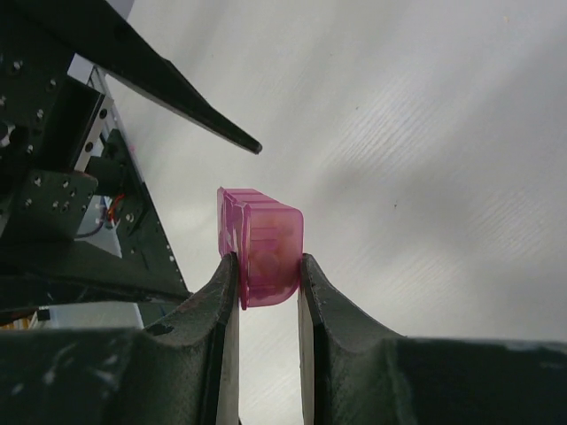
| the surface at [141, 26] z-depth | 58cm |
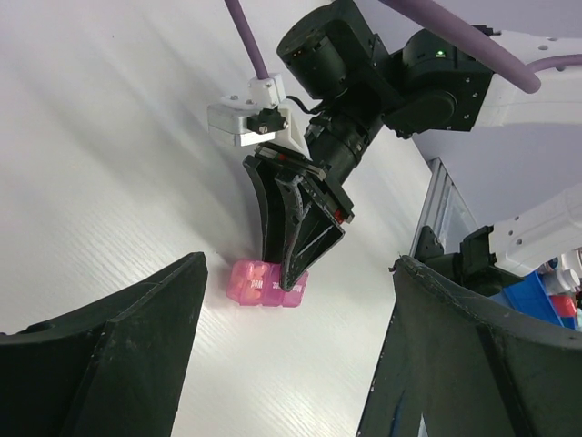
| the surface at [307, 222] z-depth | 31cm |
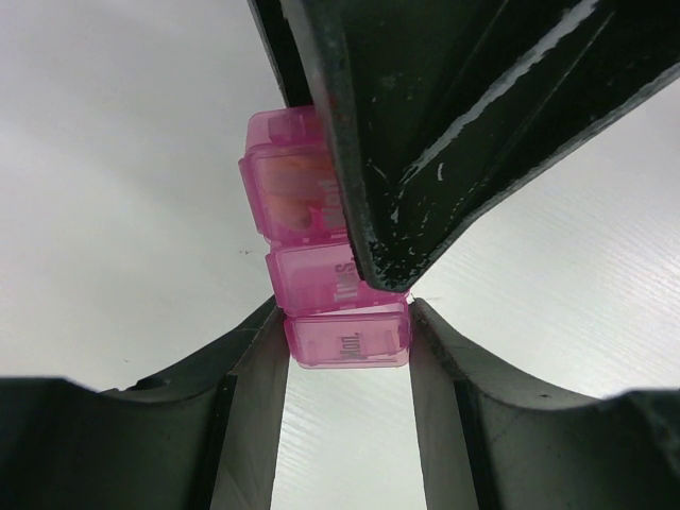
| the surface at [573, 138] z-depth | 7cm |
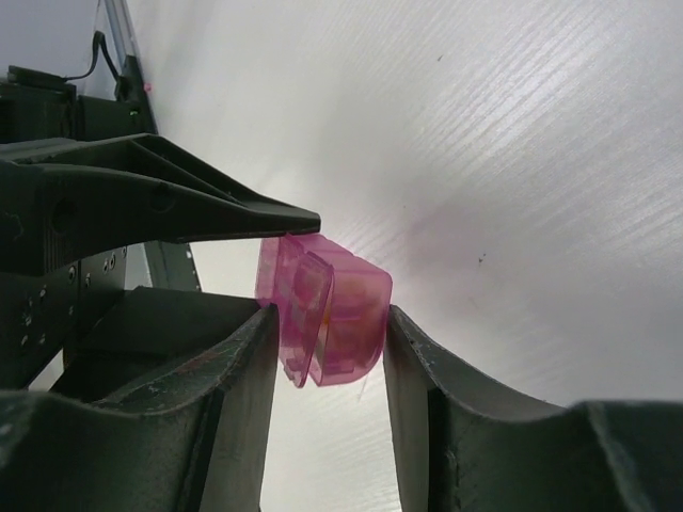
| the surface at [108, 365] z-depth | 14cm |
